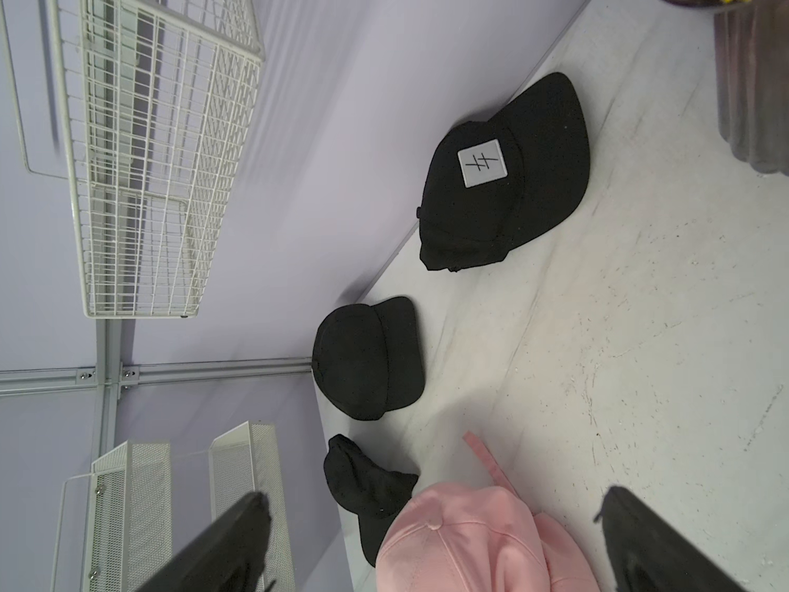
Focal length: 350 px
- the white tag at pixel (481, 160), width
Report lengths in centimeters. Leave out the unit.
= 5.0
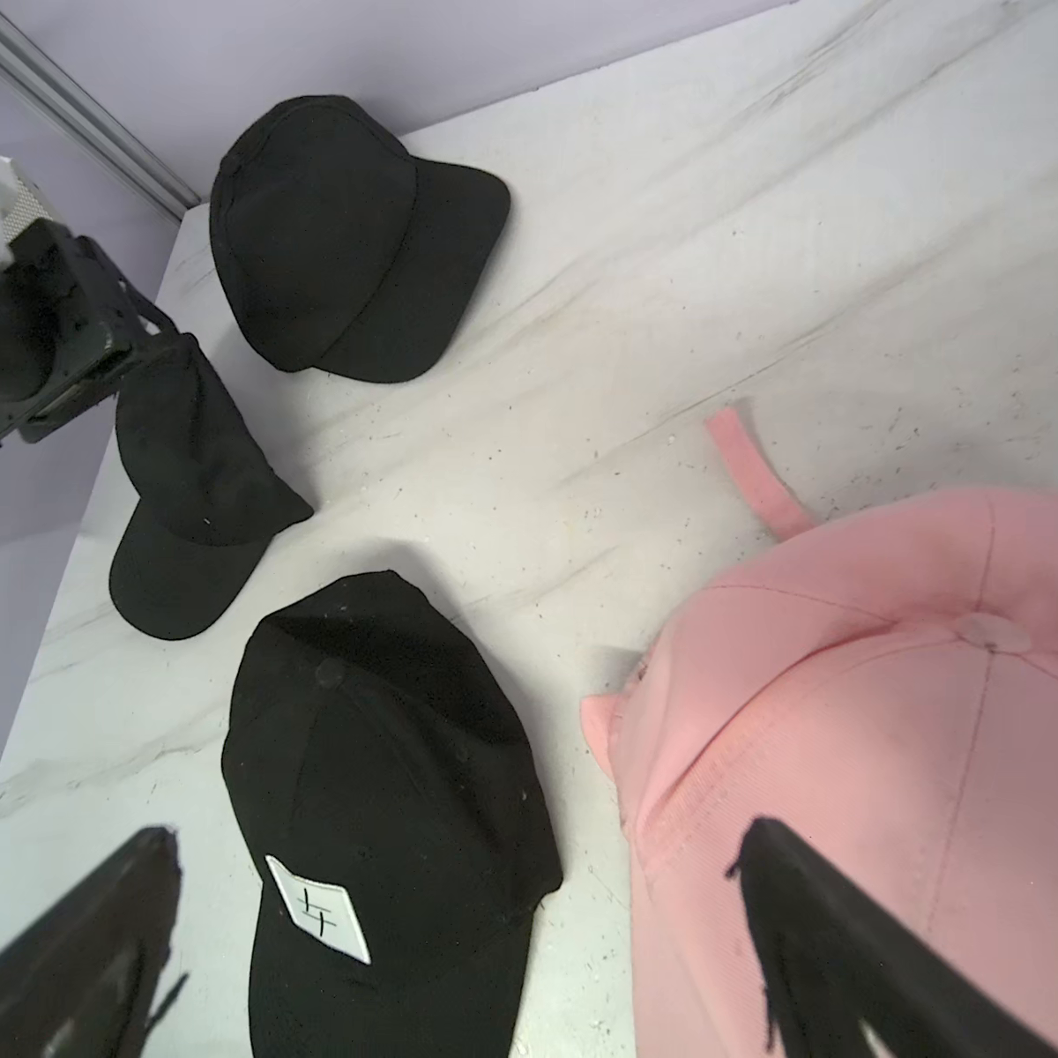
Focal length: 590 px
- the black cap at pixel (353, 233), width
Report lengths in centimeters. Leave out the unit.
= 21.2
